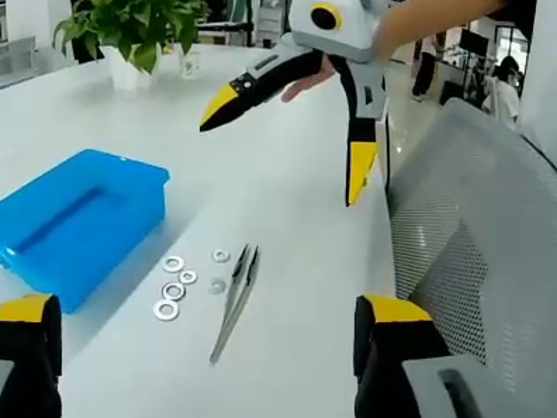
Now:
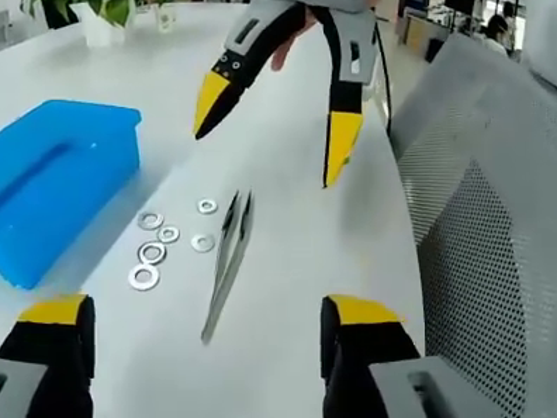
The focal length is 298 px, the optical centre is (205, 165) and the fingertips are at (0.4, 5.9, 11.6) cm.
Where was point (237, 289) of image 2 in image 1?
[240, 324]
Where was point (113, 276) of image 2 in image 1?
[141, 308]
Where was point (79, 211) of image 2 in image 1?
[114, 253]
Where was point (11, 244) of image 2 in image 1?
[51, 273]
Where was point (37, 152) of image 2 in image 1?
[74, 194]
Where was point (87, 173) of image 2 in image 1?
[120, 219]
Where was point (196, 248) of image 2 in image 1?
[210, 290]
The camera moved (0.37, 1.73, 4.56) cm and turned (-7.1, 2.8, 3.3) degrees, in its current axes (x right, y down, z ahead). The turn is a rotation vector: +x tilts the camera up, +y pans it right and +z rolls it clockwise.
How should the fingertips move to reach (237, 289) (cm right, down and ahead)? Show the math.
In image 1: (240, 324)
Lens distortion: too large to triangulate
Estimated depth ≈ 16.6 cm
Right of the camera ≈ 1.9 cm
Down from the camera ≈ 7.4 cm
Offset = (right, down, depth) - fingertips = (1.9, 7.4, 16.6) - (0.4, 5.9, 11.6) = (1.5, 1.5, 5.0) cm
Between the fingers? no
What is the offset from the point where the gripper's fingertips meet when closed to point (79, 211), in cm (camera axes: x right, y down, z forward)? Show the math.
In image 1: (114, 253)
Lens distortion: too large to triangulate
Estimated depth ≈ 19.6 cm
Right of the camera ≈ -9.0 cm
Down from the camera ≈ 3.3 cm
Offset = (right, down, depth) - fingertips = (-9.0, 3.3, 19.6) - (0.4, 5.9, 11.6) = (-9.4, -2.6, 8.0) cm
Between the fingers? no
